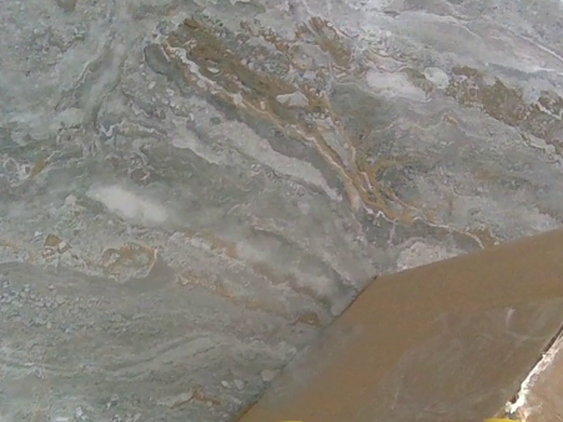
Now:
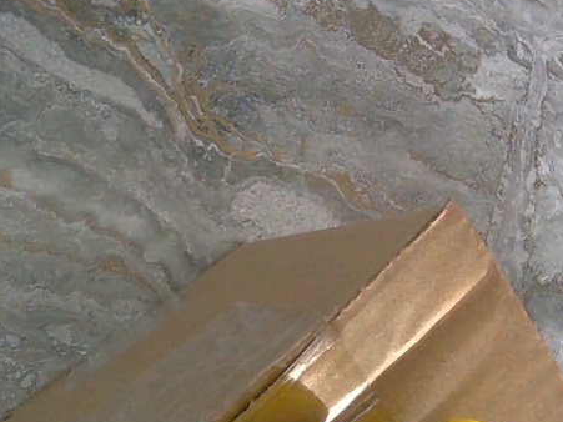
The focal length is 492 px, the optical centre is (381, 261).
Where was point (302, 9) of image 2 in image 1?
[444, 91]
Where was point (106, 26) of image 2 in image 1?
[300, 122]
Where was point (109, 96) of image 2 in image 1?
[303, 178]
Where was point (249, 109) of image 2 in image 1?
[406, 179]
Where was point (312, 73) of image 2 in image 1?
[454, 144]
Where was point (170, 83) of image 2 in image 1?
[346, 163]
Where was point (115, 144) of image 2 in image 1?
[308, 217]
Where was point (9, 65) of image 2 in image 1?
[234, 160]
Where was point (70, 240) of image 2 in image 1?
[277, 298]
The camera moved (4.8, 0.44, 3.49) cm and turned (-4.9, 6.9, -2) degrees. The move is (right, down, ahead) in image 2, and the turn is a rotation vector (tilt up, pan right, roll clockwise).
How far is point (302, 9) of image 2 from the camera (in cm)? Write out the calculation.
Match in image 1: (444, 91)
Lens distortion: small
Without the rotation = (444, 91) rotated by (4.9, -6.9, 2) degrees = (392, 45)
Disparity in x = 392 − 302 = 90 px
Pixels from centre = 392 − 381 = 11 px
Depth = (focal length × move right − pixels from centre × move ahead) ÷ disparity = (492 × 4.8 − 11 × 3.49) ÷ 90 = (2361.6 − 38.39) ÷ 90 = 2323.21 ÷ 90 = 25.8 cm
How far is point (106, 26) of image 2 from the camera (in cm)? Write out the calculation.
Match in image 1: (300, 122)
Lens distortion: small
Without the rotation = (300, 122) rotated by (4.9, -6.9, 2) degrees = (240, 67)
Disparity in x = 240 − 106 = 134 px
Pixels from centre = 240 − 381 = -141 px
Depth = (focal length × move right − pixels from centre × move ahead) ÷ disparity = (492 × 4.8 − (-141) × 3.49) ÷ 134 = (2361.6 − (-492.09)) ÷ 134 = 2853.69 ÷ 134 = 21.3 cm
